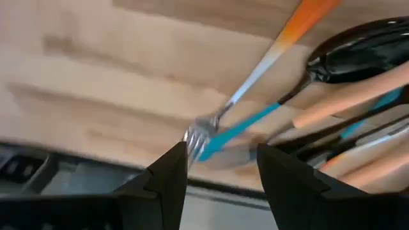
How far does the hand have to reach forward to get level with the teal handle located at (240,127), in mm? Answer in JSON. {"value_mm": 82}
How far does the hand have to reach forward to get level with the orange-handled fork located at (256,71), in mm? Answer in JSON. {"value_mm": 61}
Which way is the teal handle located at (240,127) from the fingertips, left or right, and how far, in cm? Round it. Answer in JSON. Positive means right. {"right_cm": 2}
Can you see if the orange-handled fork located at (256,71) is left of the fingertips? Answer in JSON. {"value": false}
